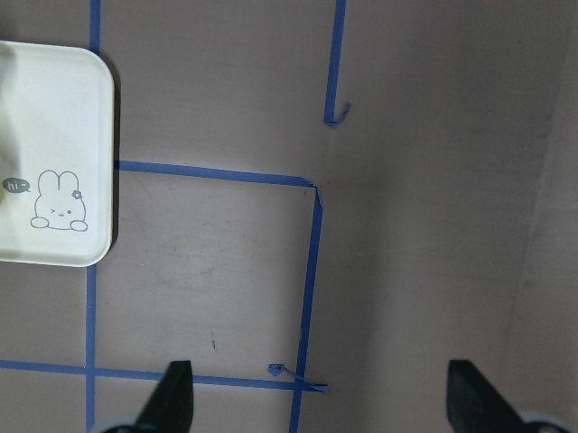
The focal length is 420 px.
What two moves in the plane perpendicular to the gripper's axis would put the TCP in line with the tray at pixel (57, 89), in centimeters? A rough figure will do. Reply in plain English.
To line the gripper up with the tray at pixel (57, 89) in its own frame, it should move 25 centimeters to the left and 16 centimeters up.
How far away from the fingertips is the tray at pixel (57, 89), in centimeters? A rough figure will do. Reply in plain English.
Right now, the tray at pixel (57, 89) is 41 centimeters from the gripper tips.
